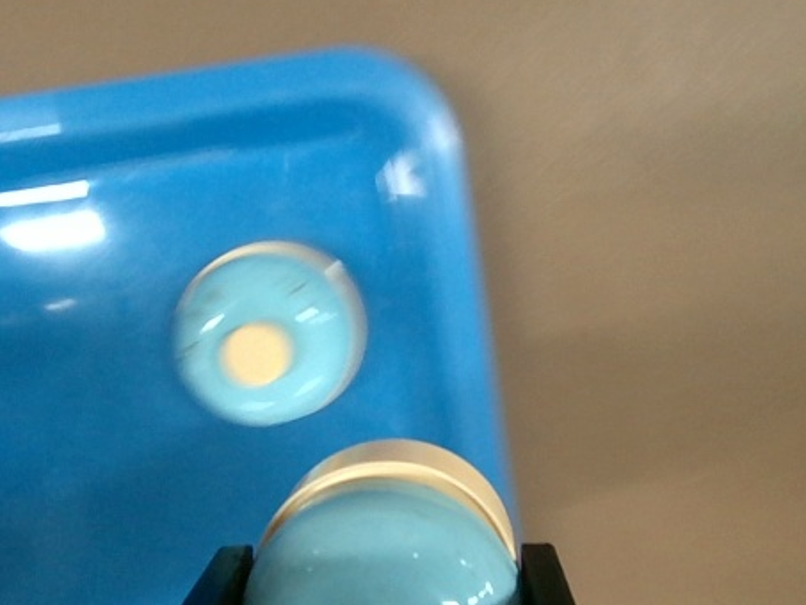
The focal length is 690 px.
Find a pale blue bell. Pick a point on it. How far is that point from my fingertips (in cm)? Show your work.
Where the fingertips would meet: pixel (385, 573), depth ≈ 16.4 cm
Pale blue bell: pixel (390, 559), depth ≈ 13.1 cm
Forward = object depth − fingertip depth = 13.1 − 16.4 = -3.3 cm
Right of the fingertips ≈ 0.3 cm
Down from the fingertips ≈ -1.5 cm
Distance = √(forward² + right² + down²) = √((-3.3)² + 0.3² + (-1.5)²) = 3.6 cm
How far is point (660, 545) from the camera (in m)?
0.284
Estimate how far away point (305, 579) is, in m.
0.131
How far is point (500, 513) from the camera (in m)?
0.155
